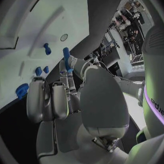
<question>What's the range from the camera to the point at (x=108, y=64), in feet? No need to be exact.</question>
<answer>4ft.</answer>
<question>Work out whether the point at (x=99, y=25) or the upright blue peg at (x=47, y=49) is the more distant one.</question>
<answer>The point at (x=99, y=25).</answer>
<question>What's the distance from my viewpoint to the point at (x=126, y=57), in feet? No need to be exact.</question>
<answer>7ft.</answer>
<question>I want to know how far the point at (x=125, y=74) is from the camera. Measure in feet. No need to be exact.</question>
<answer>7ft.</answer>
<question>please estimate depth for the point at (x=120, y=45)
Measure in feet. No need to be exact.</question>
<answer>7ft.</answer>
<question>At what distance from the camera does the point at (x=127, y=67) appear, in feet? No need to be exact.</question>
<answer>7ft.</answer>
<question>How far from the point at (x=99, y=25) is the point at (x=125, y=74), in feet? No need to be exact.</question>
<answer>10ft.</answer>
